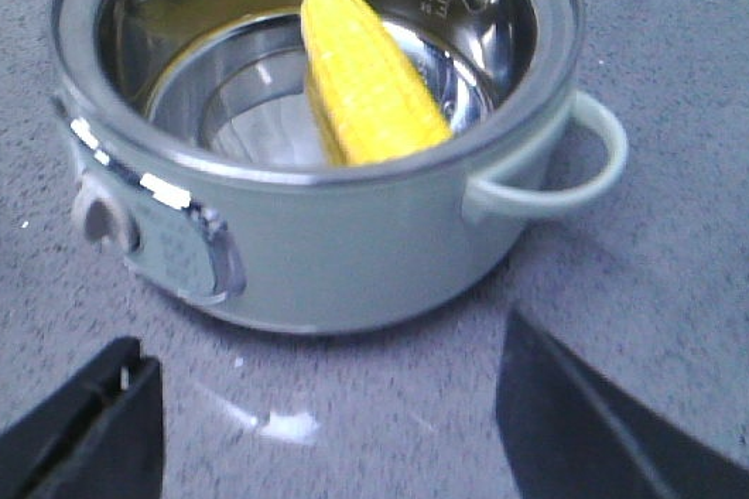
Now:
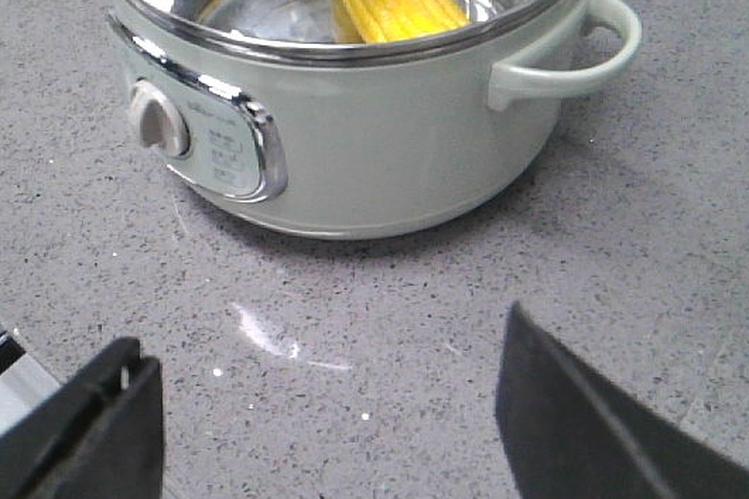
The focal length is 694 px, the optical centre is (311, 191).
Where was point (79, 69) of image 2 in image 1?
[32, 119]
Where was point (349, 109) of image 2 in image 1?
[312, 224]
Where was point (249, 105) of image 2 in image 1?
[202, 214]
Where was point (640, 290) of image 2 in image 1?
hidden
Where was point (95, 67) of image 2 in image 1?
[49, 115]
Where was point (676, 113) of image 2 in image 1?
[657, 190]
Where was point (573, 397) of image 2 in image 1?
on the gripper
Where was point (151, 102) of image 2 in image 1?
[98, 198]
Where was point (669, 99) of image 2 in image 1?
[650, 174]
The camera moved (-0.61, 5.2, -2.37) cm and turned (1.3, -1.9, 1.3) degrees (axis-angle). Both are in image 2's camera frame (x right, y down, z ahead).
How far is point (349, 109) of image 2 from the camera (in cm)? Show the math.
Same point in image 1: (312, 224)
Lens distortion: small
With the camera's turn undone = (312, 224) rotated by (-1.3, 1.9, -1.3) degrees = (336, 240)
Shift in y = 240 - 109 = 131 px
Pixels from centre = 240 - 191 = 49 px
Depth = (focal length * move down - pixels from centre * move ahead) / shift = (694 * 5.2 - 49 * (-2.37)) / 131 = (3608.8 - (-116.13)) / 131 = 3724.93 / 131 = 28.4 cm
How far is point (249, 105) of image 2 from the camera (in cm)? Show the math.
Same point in image 1: (202, 214)
Lens distortion: small
With the camera's turn undone = (202, 214) rotated by (-1.3, 1.9, -1.3) degrees = (226, 232)
Shift in y = 232 - 105 = 127 px
Pixels from centre = 232 - 191 = 41 px
Depth = (focal length * move down - pixels from centre * move ahead) / shift = (694 * 5.2 - 41 * (-2.37)) / 127 = (3608.8 - (-97.17)) / 127 = 3705.97 / 127 = 29.2 cm
